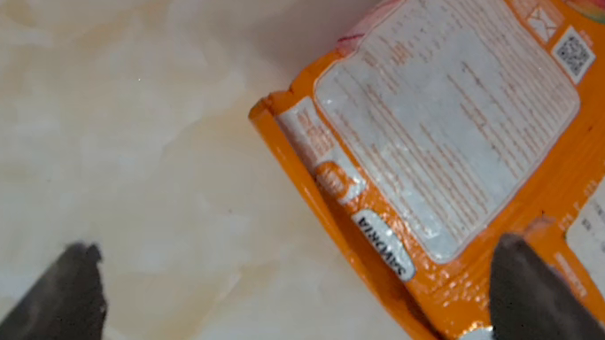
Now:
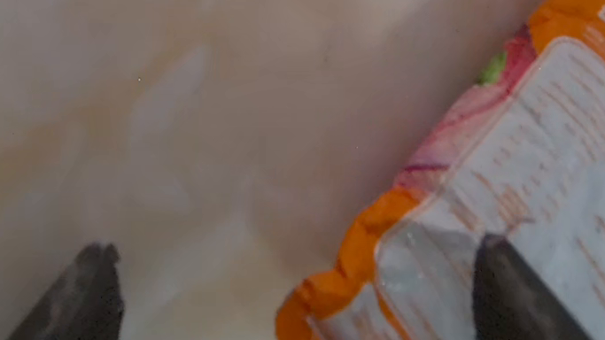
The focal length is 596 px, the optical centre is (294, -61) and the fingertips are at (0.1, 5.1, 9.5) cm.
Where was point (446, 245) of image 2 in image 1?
[359, 78]
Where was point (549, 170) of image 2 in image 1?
[427, 32]
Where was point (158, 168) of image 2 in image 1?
[186, 41]
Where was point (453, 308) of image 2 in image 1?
[362, 114]
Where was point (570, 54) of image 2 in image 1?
out of view
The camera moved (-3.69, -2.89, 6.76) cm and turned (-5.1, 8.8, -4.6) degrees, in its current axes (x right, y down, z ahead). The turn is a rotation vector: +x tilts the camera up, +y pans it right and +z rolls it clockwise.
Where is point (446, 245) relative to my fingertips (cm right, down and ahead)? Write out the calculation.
Same point in image 1: (359, 78)
Lens distortion: small
Corrected for the turn = (359, 78) rotated by (5.1, -8.8, 4.6) degrees = (258, 24)
Shift in y = 24 - 245 = -221 px
Pixels from centre = 24 - (-61) = 85 px
Depth = (focal length × move down - pixels from centre × move ahead) / shift = (596 × (-2.89) - 85 × 6.76) / (-221) = (-1722.44 - 574.6) / (-221) = -2297.04 / (-221) = 10.4 cm
Right of the camera ≈ 2.7 cm
Down from the camera ≈ 5.0 cm
Offset = (right, down, depth) - fingertips = (2.7, 5.0, 10.4) - (0.1, 5.1, 9.5) = (2.6, -0.1, 0.9) cm
Would the fingertips close on that exact spot? maybe
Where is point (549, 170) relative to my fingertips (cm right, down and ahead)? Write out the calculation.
Same point in image 1: (427, 32)
Lens distortion: small
Corrected for the turn = (427, 32) rotated by (5.1, -8.8, 4.6) degrees = (327, -17)
Shift in x = 327 - 549 = -222 px
Pixels from centre = 327 - 294 = 33 px
Depth = (focal length × move right - pixels from centre × move ahead) / shift = (596 × (-3.69) - 33 × 6.76) / (-222) = (-2199.24 - 223.08) / (-222) = -2422.32 / (-222) = 10.9 cm
Right of the camera ≈ 4.7 cm
Down from the camera ≈ 3.9 cm
Offset = (right, down, depth) - fingertips = (4.7, 3.9, 10.9) - (0.1, 5.1, 9.5) = (4.6, -1.2, 1.4) cm
Would the fingertips close on that exact spot? no
